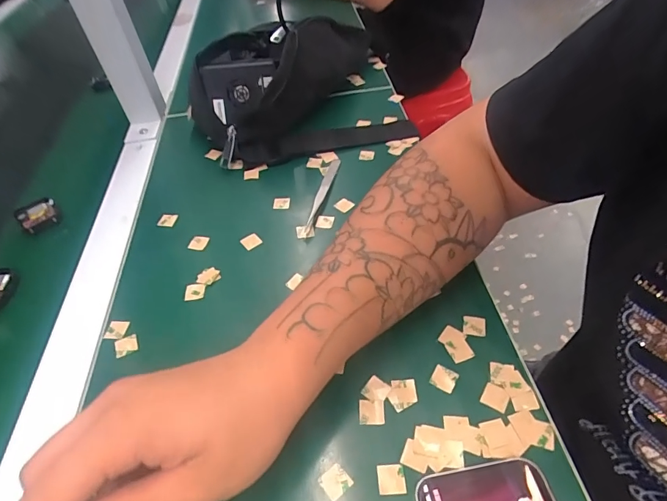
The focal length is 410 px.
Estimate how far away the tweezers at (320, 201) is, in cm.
40.5
